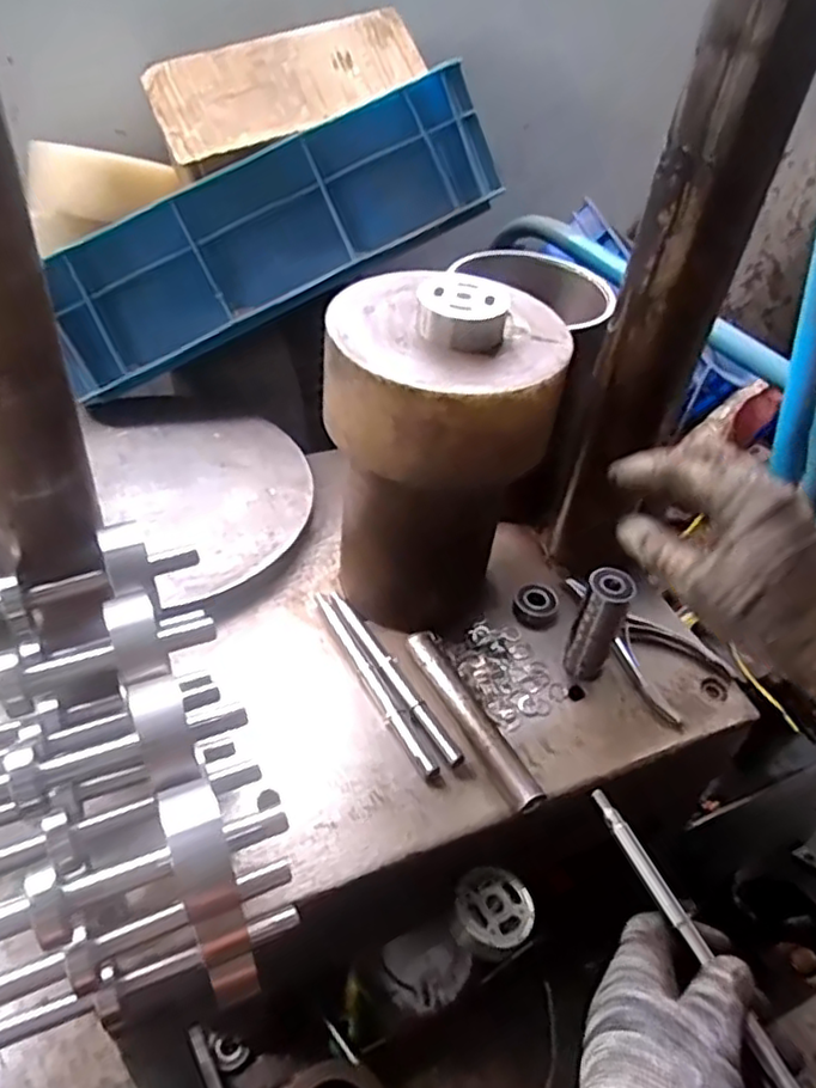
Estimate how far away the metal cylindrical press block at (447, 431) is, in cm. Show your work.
Opposite edges: (438, 271), (438, 631)
True size ≈ 24.4 cm
Size in the image = 631 − 271 = 360 px
Focal length ≈ 760 px
Distance = focal length × true size ÷ size in the image = 760 × 24.4 ÷ 360 = 51.5 cm
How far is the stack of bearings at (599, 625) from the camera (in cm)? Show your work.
Opposite edges: (616, 568), (578, 684)
True size ≈ 8.5 cm
Size in the image = √((616 − 578)² + (684 − 568)²) = 122 px
Distance = focal length × true size ÷ size in the image = 760 × 8.5 ÷ 122 = 53.0 cm
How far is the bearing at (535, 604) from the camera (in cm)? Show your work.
Opposite edges: (535, 584), (535, 630)
True size ≈ 3.6 cm
Size in the image = 630 − 584 = 46 px
Distance = focal length × true size ÷ size in the image = 760 × 3.6 ÷ 46 = 59.5 cm
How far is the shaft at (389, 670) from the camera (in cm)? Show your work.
Opposite edges: (333, 594), (459, 764)
True size ≈ 14.8 cm
Size in the image = √((459 − 333)² + (764 − 594)²) = 212 px
Distance = focal length × true size ÷ size in the image = 760 × 14.8 ÷ 212 = 53.1 cm
